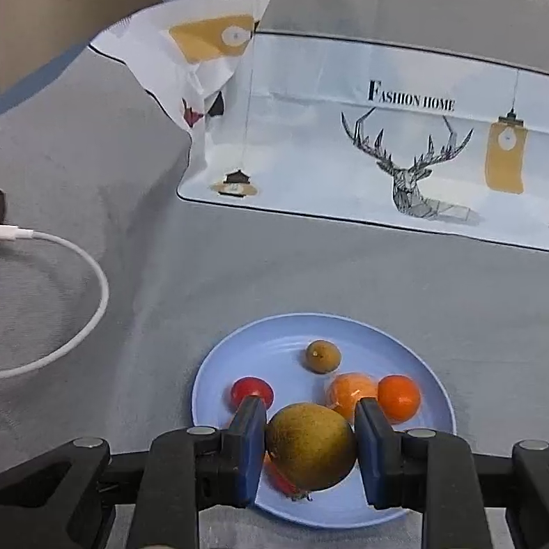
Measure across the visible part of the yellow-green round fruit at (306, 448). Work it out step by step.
Real size: about 2.1 cm
Edges: (282, 473), (339, 415)
Size in pixels = sqrt((339 - 282)^2 + (473 - 415)^2) = 81 px
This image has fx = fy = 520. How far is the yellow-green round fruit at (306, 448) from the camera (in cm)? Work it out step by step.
Distance = focal length * real size / size in pixels = 520 * 2.1 / 81 = 13.5 cm
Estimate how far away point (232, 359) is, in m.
0.399
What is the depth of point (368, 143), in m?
0.710
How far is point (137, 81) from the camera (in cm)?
47.9
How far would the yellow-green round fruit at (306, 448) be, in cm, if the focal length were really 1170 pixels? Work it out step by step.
Distance = focal length * real size / size in pixels = 1170 * 2.1 / 81 = 30.3 cm
